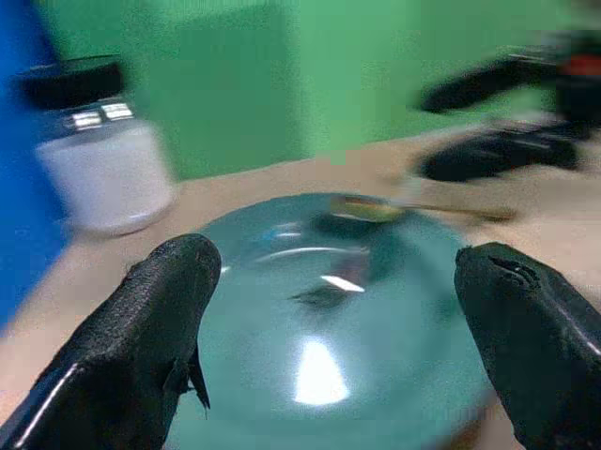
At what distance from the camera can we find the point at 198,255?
9.0 centimetres

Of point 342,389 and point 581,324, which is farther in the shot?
point 342,389

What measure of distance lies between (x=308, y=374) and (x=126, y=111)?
29.5 centimetres

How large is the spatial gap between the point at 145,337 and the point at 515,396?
0.232 feet

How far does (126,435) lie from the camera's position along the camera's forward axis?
2.45 inches

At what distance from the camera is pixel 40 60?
1.257 ft

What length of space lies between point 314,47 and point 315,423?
0.386m

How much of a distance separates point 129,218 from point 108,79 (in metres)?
0.133

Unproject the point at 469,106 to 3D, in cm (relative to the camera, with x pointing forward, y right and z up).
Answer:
(27.2, 11.7, 8.4)

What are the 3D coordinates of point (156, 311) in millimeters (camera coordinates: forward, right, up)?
(67, -26, -15)

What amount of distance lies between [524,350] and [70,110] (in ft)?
1.201

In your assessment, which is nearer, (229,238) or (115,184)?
(229,238)

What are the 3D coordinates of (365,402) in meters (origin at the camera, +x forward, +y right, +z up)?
(0.202, 0.033, -0.094)

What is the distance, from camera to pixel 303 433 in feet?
0.615

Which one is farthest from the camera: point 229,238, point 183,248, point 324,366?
point 229,238

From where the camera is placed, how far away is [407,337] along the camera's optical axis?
0.234 meters

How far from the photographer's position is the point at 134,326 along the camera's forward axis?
2.45 inches

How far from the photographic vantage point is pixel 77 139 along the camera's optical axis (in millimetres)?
336

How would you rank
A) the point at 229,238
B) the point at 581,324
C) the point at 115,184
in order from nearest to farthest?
the point at 581,324 → the point at 229,238 → the point at 115,184

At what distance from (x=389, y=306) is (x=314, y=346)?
58mm

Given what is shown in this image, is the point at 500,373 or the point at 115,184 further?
the point at 115,184

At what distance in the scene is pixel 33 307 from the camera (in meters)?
0.316

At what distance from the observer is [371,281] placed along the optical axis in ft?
0.908
